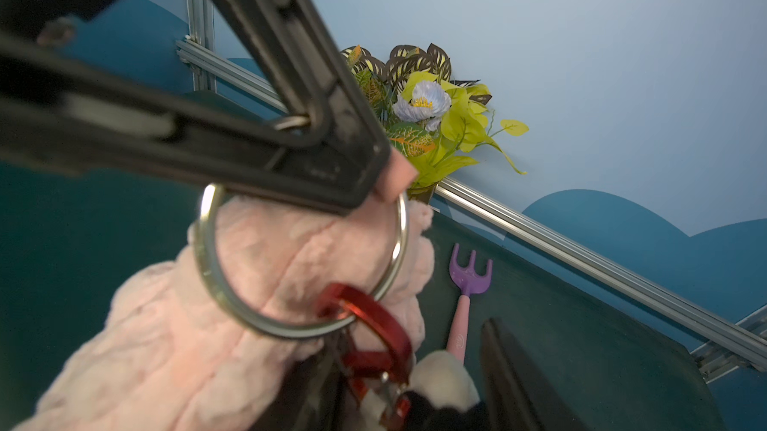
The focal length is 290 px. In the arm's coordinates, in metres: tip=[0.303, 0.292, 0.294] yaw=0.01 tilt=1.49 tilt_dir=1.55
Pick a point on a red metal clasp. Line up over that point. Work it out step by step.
Red metal clasp: pixel (377, 372)
Where the gripper would land: (409, 340)
Offset right in the image ≈ -0.012 m
Offset up in the image ≈ -0.016 m
Image right, in the arm's axes = (cos(yaw), sin(yaw)) = (cos(0.01), sin(0.01)) = (1.000, 0.010)
Image up, in the arm's axes = (-sin(yaw), cos(yaw)) = (-0.010, 1.000)
Move = offset right * image right + offset up * image up = -0.012 * (1.000, 0.010) + (-0.016) * (-0.010, 1.000) = (-0.012, -0.016) m
Target = tip + move = (0.303, 0.292) + (-0.012, -0.016) = (0.291, 0.276) m
Length of the move = sqrt((-0.012)^2 + (-0.016)^2) = 0.02000 m
Lined up before moving (within 0.02 m)? 0.02000 >= 0.02, so no
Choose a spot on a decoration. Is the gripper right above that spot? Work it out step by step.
Decoration: pixel (437, 119)
Where the gripper would land: (409, 340)
Offset right in the image ≈ 0.043 m
Offset up in the image ≈ 0.279 m
Image right, in the arm's axes = (cos(yaw), sin(yaw)) = (cos(0.01), sin(0.01)) = (1.000, 0.010)
Image up, in the arm's axes = (-sin(yaw), cos(yaw)) = (-0.010, 1.000)
Move = offset right * image right + offset up * image up = 0.043 * (1.000, 0.010) + 0.279 * (-0.010, 1.000) = (0.040, 0.279) m
Target = tip + move = (0.303, 0.292) + (0.040, 0.279) = (0.343, 0.571) m
Length of the move = sqrt(0.040^2 + 0.279^2) = 0.282 m
Lined up (within 0.02 m)? 0.282 >= 0.02, so no
